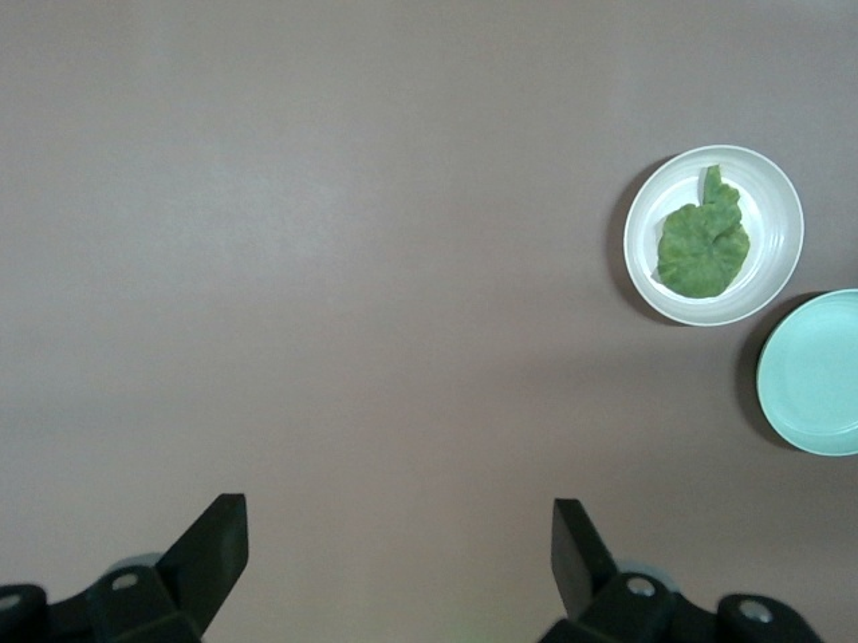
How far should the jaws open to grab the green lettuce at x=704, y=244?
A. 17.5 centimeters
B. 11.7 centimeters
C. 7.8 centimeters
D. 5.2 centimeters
B.

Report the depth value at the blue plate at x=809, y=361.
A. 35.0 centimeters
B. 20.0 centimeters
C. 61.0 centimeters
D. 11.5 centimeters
C.

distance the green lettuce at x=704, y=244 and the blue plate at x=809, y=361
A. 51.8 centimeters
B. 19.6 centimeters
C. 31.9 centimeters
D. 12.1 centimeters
B.

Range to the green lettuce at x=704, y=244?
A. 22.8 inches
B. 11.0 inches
A.

